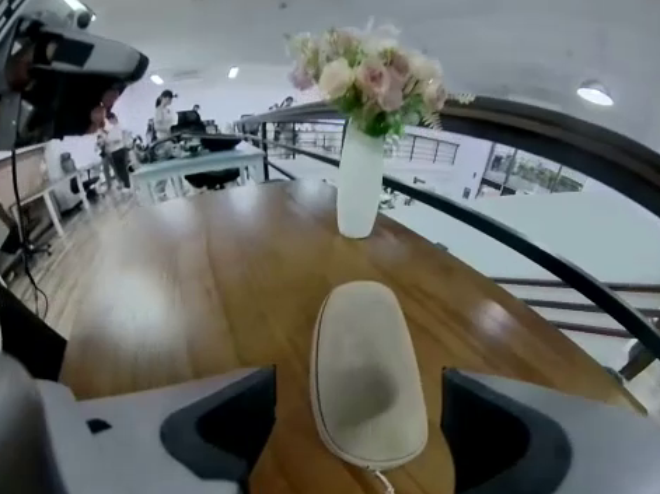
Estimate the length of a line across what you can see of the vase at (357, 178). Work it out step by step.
Physical size ≈ 7.1 cm
Endpoints: (338, 178), (381, 180)
Size in pixels = sqrt((381 - 338)^2 + (180 - 178)^2) = 43 px
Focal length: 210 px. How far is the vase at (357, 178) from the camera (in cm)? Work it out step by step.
Depth = focal length * physical size / size in pixels = 210 * 7.1 / 43 = 34.7 cm
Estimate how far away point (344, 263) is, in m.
0.315
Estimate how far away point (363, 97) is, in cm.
20.3
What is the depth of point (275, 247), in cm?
33.6
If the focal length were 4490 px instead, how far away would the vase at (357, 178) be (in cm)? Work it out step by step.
Depth = focal length * physical size / size in pixels = 4490 * 7.1 / 43 = 741.4 cm
